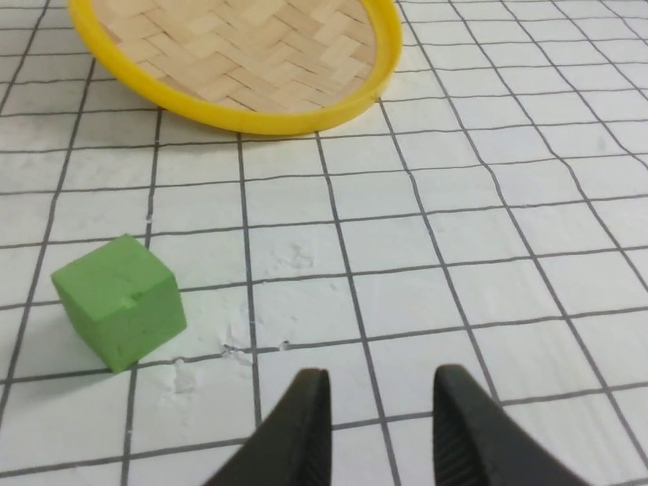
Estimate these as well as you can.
Query: Depth comparison between the surface at (x=286, y=439) and the surface at (x=304, y=150): which is farther?
Result: the surface at (x=304, y=150)
Query: Give the depth of the surface at (x=376, y=388) relative to the camera.
Result: approx. 249 millimetres
Query: From the camera, how far is the surface at (x=567, y=154)?
Result: approx. 372 millimetres
Query: Guess how far the surface at (x=154, y=465) is from the lens.
Result: approx. 225 millimetres
Query: what is distance between the surface at (x=42, y=442) and the surface at (x=376, y=388)
Result: approx. 127 millimetres
Query: Next, the distance between the surface at (x=286, y=439) and the surface at (x=304, y=150).
Result: approx. 294 millimetres
